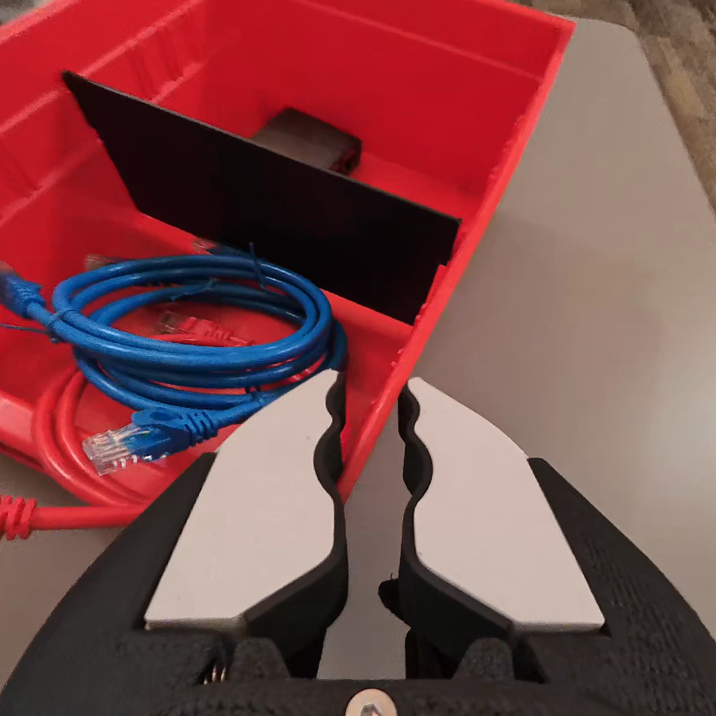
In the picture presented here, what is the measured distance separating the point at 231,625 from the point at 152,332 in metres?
0.207

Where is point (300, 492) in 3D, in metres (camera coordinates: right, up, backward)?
(-0.011, -0.026, -0.084)

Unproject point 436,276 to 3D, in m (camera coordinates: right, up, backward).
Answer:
(0.034, 0.033, -0.196)

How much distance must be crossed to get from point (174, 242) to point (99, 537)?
0.520 feet

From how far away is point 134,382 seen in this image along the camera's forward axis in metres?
0.170

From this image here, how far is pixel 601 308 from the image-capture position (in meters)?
0.286

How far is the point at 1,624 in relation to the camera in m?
0.173

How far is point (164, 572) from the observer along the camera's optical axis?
6.8 cm

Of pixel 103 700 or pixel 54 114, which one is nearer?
pixel 103 700

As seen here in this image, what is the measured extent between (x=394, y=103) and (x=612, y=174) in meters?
0.189

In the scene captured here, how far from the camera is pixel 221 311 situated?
252mm

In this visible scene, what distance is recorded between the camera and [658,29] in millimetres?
2196

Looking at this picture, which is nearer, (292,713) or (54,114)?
(292,713)

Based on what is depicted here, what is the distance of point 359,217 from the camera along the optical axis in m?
0.199

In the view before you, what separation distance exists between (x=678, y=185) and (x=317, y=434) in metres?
0.400

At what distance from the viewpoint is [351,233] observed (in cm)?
20.8
